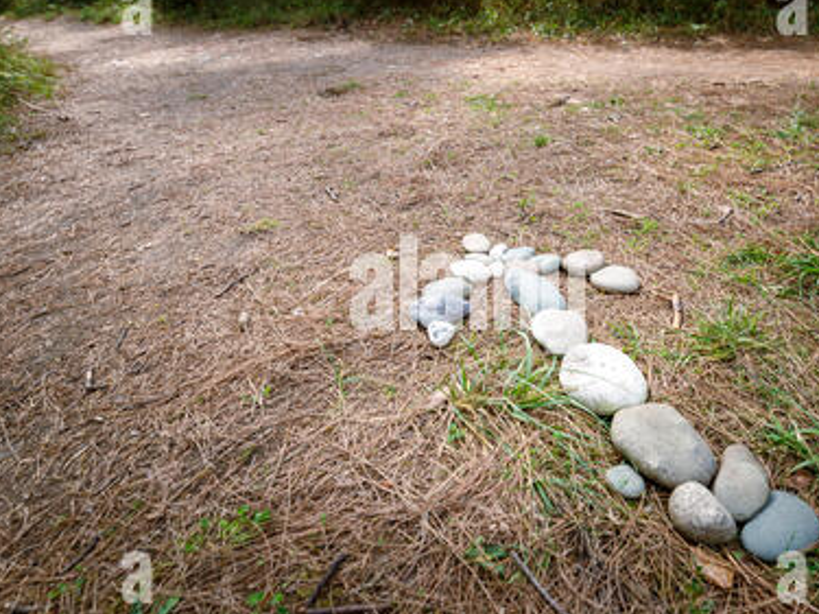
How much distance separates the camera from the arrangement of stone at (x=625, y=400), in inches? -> ~40.5 in
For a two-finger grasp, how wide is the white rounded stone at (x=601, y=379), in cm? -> ~17.0 cm
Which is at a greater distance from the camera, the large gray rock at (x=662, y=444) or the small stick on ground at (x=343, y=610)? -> the large gray rock
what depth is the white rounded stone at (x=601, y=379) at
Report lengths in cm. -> ~105.9 cm
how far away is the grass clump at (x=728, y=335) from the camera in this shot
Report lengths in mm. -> ~1151 mm
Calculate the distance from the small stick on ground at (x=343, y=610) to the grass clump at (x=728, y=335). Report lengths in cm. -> ~88.2 cm
